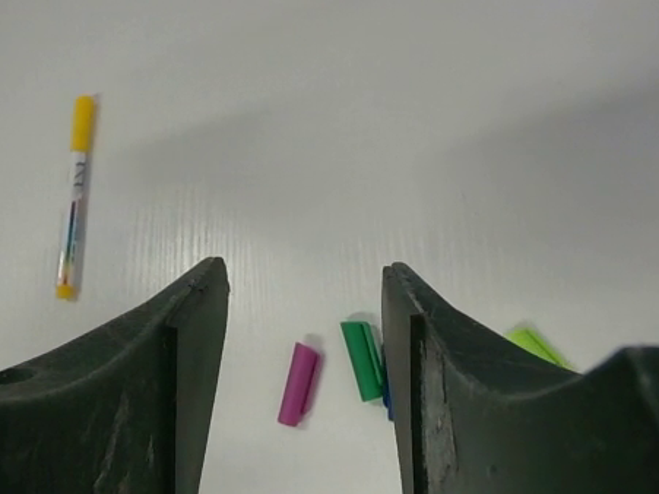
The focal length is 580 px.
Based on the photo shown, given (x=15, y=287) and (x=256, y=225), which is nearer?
(x=256, y=225)

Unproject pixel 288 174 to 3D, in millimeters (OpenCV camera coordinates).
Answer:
(-24, -43, 340)

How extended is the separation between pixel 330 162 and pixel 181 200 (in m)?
0.10

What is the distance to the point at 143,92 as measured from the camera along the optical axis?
15.36 inches

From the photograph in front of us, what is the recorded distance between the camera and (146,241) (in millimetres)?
361

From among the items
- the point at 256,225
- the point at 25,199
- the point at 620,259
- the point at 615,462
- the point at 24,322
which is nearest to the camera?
the point at 615,462

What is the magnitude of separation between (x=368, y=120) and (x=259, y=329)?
0.442 ft

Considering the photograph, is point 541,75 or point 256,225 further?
point 256,225

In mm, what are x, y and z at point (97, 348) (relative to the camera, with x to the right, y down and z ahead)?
(-35, 15, 86)

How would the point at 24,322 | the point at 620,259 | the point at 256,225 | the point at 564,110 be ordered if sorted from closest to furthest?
the point at 620,259, the point at 564,110, the point at 256,225, the point at 24,322

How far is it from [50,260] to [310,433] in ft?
0.69

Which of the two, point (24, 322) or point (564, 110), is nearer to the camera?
point (564, 110)

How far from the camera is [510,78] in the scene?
0.31m

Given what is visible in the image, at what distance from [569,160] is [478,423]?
0.26m

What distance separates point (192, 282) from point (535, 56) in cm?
26.1

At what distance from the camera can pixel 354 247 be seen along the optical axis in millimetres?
318

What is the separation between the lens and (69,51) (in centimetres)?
42.2

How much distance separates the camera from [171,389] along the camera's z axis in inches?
3.80

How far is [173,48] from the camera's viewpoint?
39.1cm

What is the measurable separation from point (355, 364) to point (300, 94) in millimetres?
166

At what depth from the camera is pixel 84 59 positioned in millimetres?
415

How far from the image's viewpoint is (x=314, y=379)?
1.012 ft

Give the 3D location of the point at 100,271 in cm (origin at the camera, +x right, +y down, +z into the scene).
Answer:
(-14.6, 1.5, 36.7)
